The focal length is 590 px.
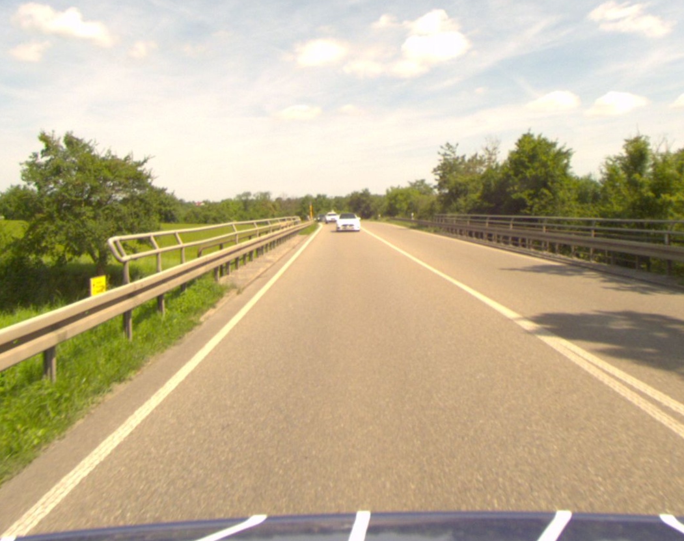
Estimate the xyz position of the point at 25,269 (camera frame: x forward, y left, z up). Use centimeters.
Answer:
(3517, 1820, 19)

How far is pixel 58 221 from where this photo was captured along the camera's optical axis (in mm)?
29708

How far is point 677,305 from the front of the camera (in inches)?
407

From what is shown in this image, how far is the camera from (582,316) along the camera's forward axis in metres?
9.03

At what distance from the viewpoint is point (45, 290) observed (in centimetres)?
3397

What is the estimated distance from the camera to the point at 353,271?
16.4 metres

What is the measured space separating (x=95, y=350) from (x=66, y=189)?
1001 inches

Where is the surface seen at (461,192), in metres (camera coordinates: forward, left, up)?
(46.58, -9.69, 6.31)

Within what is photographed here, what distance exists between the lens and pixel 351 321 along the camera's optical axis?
30.0 feet

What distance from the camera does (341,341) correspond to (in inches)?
305

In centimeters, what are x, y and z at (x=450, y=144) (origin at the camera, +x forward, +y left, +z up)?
(4734, -894, 1037)

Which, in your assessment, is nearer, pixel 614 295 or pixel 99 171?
pixel 614 295

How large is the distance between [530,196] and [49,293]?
93.1 ft

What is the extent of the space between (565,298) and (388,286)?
12.2ft

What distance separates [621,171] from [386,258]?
25089mm

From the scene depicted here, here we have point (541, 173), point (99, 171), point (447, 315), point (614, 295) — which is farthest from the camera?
point (541, 173)

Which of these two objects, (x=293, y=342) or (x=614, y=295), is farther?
(x=614, y=295)

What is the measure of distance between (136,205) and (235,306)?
27.2m

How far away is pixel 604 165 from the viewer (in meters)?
38.7

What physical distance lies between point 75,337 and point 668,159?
3236 centimetres

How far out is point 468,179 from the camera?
4643cm

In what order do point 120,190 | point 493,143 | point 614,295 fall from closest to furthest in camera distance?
point 614,295 < point 120,190 < point 493,143

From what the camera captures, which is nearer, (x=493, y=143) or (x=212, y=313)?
(x=212, y=313)
